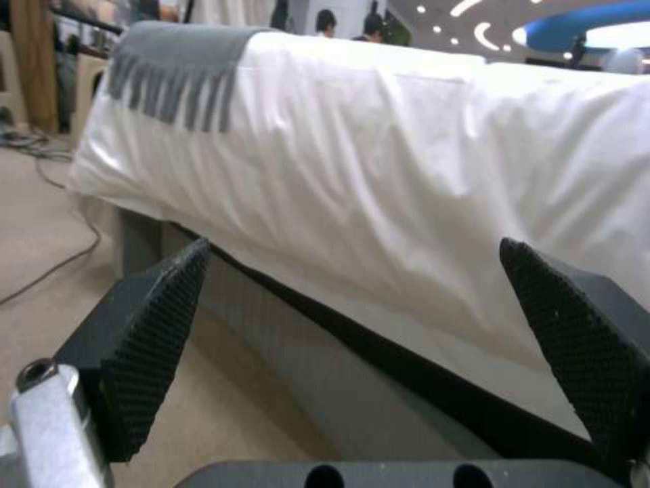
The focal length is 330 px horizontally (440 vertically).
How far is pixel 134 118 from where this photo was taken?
2.471 feet

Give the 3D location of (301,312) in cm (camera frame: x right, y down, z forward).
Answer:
(-5.4, 10.7, 66.6)

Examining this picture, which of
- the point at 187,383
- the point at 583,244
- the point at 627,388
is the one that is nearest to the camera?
the point at 627,388

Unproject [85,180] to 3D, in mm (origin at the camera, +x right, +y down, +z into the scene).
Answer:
(-633, -117, 858)

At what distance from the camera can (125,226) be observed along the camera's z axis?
92.9 centimetres

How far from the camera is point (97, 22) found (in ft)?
6.173

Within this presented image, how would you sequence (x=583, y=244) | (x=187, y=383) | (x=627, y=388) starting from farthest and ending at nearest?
1. (x=187, y=383)
2. (x=583, y=244)
3. (x=627, y=388)

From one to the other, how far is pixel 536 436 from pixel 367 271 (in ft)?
0.830

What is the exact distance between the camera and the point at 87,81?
1.856m

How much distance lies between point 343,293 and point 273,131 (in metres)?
0.221

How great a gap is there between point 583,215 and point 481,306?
119mm

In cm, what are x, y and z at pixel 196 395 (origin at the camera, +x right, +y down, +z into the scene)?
(-27.9, 24.5, 69.5)

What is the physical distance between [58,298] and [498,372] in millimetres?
1010

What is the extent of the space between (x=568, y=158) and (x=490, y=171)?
71 millimetres

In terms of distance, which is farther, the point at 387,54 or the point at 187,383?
the point at 187,383

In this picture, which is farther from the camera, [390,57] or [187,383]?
[187,383]

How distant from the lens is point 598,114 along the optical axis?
0.330 meters

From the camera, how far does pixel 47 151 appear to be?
1.774m

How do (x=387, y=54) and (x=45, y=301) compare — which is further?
(x=45, y=301)

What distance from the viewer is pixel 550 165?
0.344 meters

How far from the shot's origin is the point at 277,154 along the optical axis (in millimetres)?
522

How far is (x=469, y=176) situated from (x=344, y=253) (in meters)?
0.182

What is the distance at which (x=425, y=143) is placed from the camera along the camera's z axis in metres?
0.410
